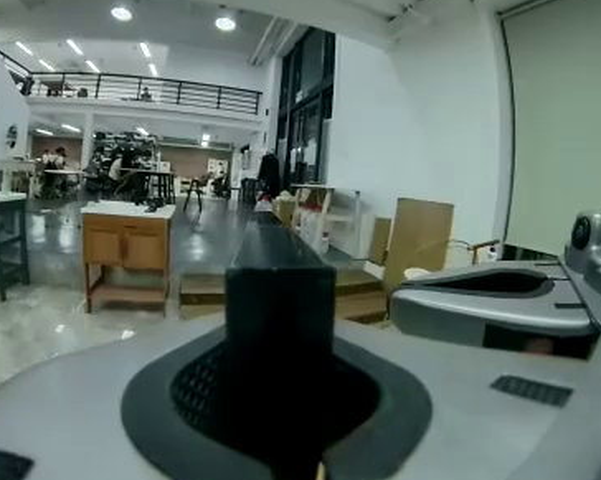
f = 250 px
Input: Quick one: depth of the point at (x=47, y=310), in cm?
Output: The camera is 127.3 cm from the point at (x=47, y=310).
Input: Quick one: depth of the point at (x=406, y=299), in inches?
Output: It's 5.7 in away.
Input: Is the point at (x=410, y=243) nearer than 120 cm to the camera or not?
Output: No
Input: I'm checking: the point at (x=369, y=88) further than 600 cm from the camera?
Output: No
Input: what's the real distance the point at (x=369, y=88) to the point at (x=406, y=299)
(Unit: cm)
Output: I'd say 326.6 cm.
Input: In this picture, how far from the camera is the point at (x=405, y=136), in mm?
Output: Depth: 2301 mm.
